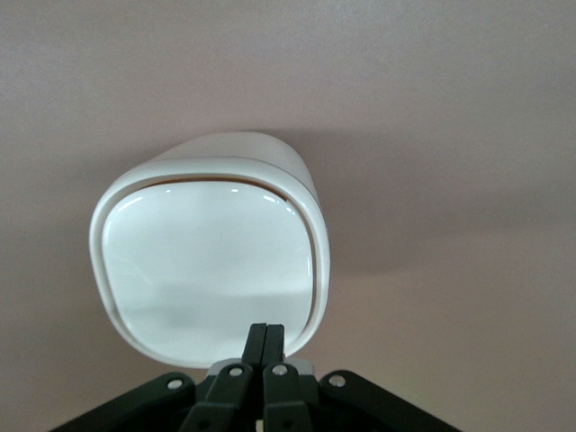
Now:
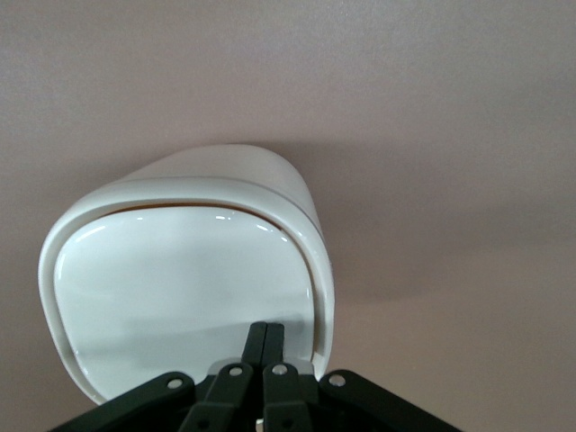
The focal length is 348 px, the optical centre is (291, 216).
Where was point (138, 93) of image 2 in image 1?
[158, 85]
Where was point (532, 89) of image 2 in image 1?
[509, 84]
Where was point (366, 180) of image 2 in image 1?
[360, 165]
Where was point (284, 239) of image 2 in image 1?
[289, 210]
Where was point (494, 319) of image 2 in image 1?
[475, 291]
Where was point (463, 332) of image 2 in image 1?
[446, 303]
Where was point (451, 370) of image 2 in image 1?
[435, 337]
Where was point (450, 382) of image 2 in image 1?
[435, 349]
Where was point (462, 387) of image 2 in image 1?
[445, 353]
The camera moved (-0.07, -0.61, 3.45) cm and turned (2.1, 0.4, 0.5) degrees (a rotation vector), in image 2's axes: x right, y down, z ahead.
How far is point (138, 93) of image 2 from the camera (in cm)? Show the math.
In image 1: (158, 85)
Lens distortion: small
Corrected for the turn = (158, 85) rotated by (-2.1, -0.4, -0.5) degrees = (156, 100)
Disparity in x = 156 − 138 = 18 px
Pixels from centre = 156 − 291 = -135 px
Depth = (focal length × move right − pixels from centre × move ahead) / disparity = (348 × (-0.07) − (-135) × 3.45) / 18 = (-24.36 − (-465.75)) / 18 = 441.39 / 18 = 24.5 cm
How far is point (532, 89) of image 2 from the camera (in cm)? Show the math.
In image 1: (509, 84)
Lens distortion: small
Corrected for the turn = (509, 84) rotated by (-2.1, -0.4, -0.5) degrees = (502, 97)
Disparity in x = 502 − 532 = -30 px
Pixels from centre = 502 − 291 = 211 px
Depth = (focal length × move right − pixels from centre × move ahead) / disparity = (348 × (-0.07) − 211 × 3.45) / (-30) = (-24.36 − 727.95) / (-30) = -752.31 / (-30) = 25.1 cm
